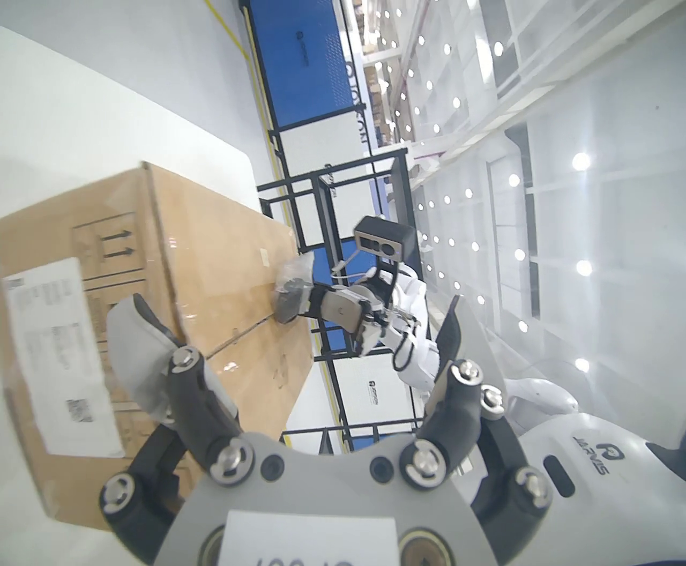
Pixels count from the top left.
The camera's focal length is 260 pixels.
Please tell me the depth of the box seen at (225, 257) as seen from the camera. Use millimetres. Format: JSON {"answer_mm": 216}
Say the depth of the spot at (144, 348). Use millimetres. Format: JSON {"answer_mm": 77}
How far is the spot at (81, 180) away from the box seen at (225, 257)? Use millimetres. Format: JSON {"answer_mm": 195}
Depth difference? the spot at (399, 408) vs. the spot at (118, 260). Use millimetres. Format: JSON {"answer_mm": 3088}
